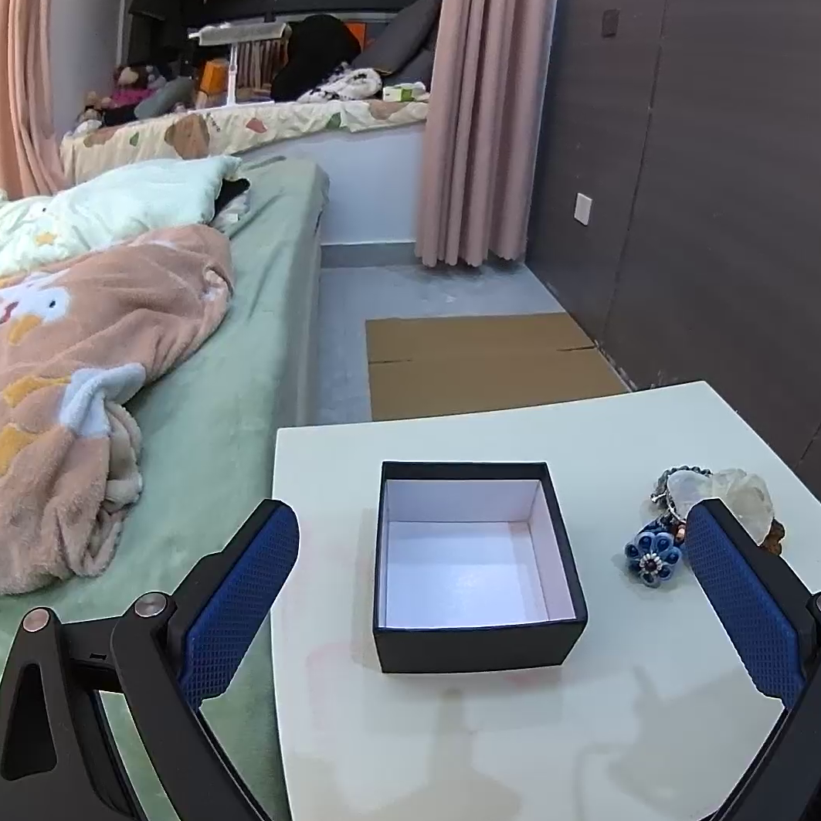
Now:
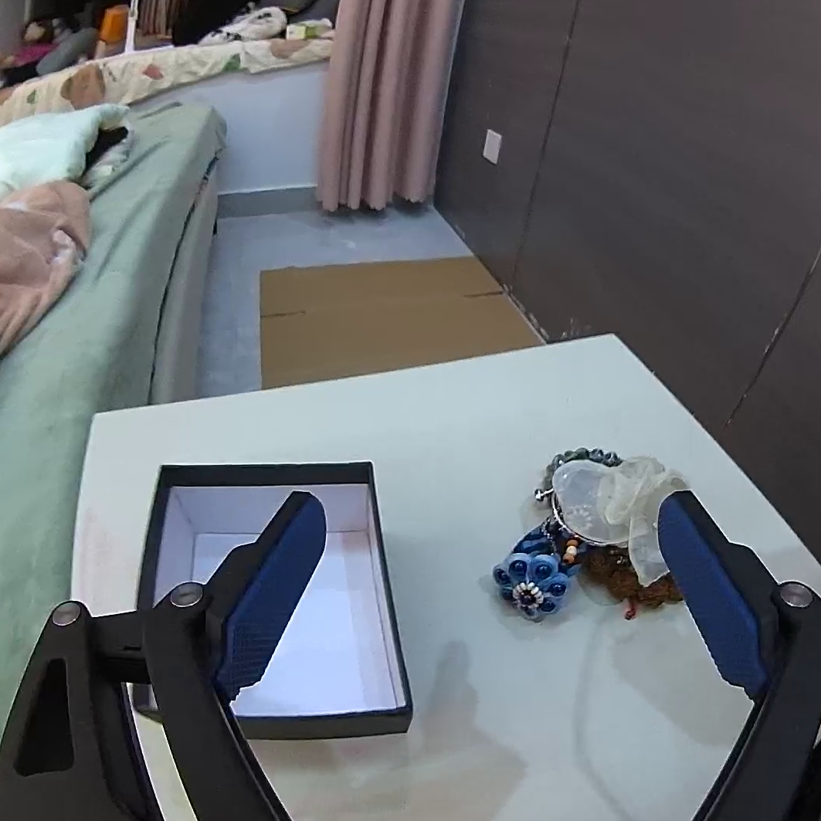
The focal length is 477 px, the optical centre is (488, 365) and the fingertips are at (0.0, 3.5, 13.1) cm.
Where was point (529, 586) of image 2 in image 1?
[653, 555]
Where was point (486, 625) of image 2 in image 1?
[617, 590]
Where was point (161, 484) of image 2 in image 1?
[383, 477]
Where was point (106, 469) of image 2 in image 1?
[297, 472]
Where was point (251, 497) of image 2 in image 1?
[447, 489]
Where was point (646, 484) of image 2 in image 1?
[734, 485]
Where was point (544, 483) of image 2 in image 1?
[658, 489]
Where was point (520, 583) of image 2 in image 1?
[646, 554]
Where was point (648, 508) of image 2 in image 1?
[736, 502]
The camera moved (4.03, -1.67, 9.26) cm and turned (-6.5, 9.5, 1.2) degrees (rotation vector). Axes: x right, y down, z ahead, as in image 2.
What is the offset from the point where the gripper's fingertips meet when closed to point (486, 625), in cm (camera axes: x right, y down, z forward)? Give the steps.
Match in image 1: (617, 590)
Lens distortion: noticeable, but triangulation still works here
With the camera's turn undone = (617, 590) rotated by (6.5, -9.5, -1.2) degrees = (535, 520)
Parallax in y = 520 - 625 = -105 px
Pixels from centre = 520 - 365 = 155 px
Depth = (focal length * move down - pixels from centre * move ahead) / parallax = (477 * (-1.67) - 155 * 9.26) / (-105) = (-796.59 - 1435.3) / (-105) = -2231.89 / (-105) = 21.3 cm
Right of the camera ~ -0.1 cm
Down from the camera ~ 13.0 cm
From the fingertips = (right, down, depth) - fingertips = (-0.1, 13.0, 21.3) - (0.0, 3.5, 13.1) = (-0.1, 9.5, 8.2) cm
Would closing now pinch that exact spot? no
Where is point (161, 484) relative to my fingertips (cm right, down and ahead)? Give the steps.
Match in image 1: (383, 477)
Lens distortion: too large to triangulate
Depth by eye ~ 17.2 cm
Right of the camera ~ -14.7 cm
Down from the camera ~ 5.3 cm
From the fingertips = (right, down, depth) - fingertips = (-14.7, 5.3, 17.2) - (0.0, 3.5, 13.1) = (-14.7, 1.8, 4.1) cm
Would closing now pinch that exact spot? no
